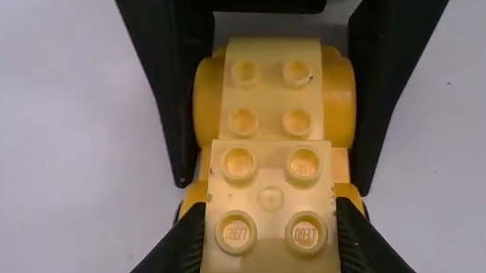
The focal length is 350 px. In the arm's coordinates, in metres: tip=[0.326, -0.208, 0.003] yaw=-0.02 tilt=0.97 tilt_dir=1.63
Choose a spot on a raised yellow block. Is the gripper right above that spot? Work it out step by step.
Raised yellow block: pixel (271, 268)
Spot straight below the gripper: (271, 219)
Error right in the image ≈ 0.001 m
Error up in the image ≈ -0.012 m
Image right, in the arm's axes = (cos(yaw), sin(yaw)) = (cos(-0.02), sin(-0.02)) = (1.000, -0.020)
Image up, in the arm's axes = (-sin(yaw), cos(yaw)) = (0.020, 1.000)
Move = error right * image right + error up * image up = 0.001 * (1.000, -0.020) + (-0.012) * (0.020, 1.000) = (0.001, -0.012) m
Target = tip + move = (0.326, -0.208) + (0.001, -0.012) = (0.327, -0.220) m
Length of the move = sqrt(0.001^2 + (-0.012)^2) = 0.012 m
Lined up (within 0.02 m)? 0.012 < 0.02, so yes
